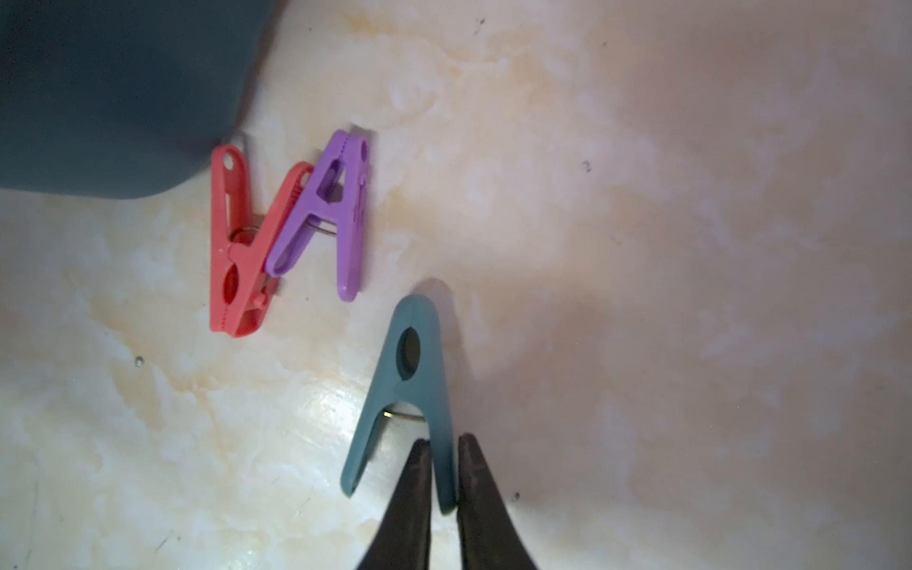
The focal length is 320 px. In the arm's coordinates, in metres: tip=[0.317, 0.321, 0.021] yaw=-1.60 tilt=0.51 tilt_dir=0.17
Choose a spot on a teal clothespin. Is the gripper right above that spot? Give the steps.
Teal clothespin: pixel (414, 375)
Where the gripper would land: (449, 461)
Gap right in the picture ~ -0.010 m
Gap up in the picture ~ 0.024 m
Picture right, in the arm's axes = (cos(yaw), sin(yaw)) = (cos(-1.60), sin(-1.60)) = (-0.029, -1.000)
Picture up, in the arm's axes = (-sin(yaw), cos(yaw)) = (1.000, -0.029)
Move = gap right * picture right + gap up * picture up = -0.010 * (-0.029, -1.000) + 0.024 * (1.000, -0.029) = (0.024, 0.009) m
Target = tip + move = (0.317, 0.321) + (0.024, 0.009) = (0.341, 0.330) m
Distance to move = sqrt(0.024**2 + 0.009**2) = 0.026 m
Lined up (within 0.02 m)? 0.026 >= 0.02, so no
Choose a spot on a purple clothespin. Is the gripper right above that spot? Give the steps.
Purple clothespin: pixel (340, 207)
Where the gripper would land: (449, 461)
Gap right in the picture ~ -0.034 m
Gap up in the picture ~ 0.071 m
Picture right, in the arm's axes = (cos(yaw), sin(yaw)) = (cos(-1.60), sin(-1.60)) = (-0.029, -1.000)
Picture up, in the arm's axes = (-sin(yaw), cos(yaw)) = (1.000, -0.029)
Move = gap right * picture right + gap up * picture up = -0.034 * (-0.029, -1.000) + 0.071 * (1.000, -0.029) = (0.072, 0.032) m
Target = tip + move = (0.317, 0.321) + (0.072, 0.032) = (0.389, 0.353) m
Distance to move = sqrt(0.072**2 + 0.032**2) = 0.079 m
Lined up (within 0.02 m)? 0.079 >= 0.02, so no
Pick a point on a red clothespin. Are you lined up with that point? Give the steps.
Red clothespin: pixel (236, 247)
Where the gripper would land: (449, 461)
Gap right in the picture ~ -0.067 m
Gap up in the picture ~ 0.059 m
Picture right, in the arm's axes = (cos(yaw), sin(yaw)) = (cos(-1.60), sin(-1.60)) = (-0.029, -1.000)
Picture up, in the arm's axes = (-sin(yaw), cos(yaw)) = (1.000, -0.029)
Move = gap right * picture right + gap up * picture up = -0.067 * (-0.029, -1.000) + 0.059 * (1.000, -0.029) = (0.061, 0.065) m
Target = tip + move = (0.317, 0.321) + (0.061, 0.065) = (0.378, 0.386) m
Distance to move = sqrt(0.061**2 + 0.065**2) = 0.089 m
Lined up (within 0.02 m)? 0.089 >= 0.02, so no
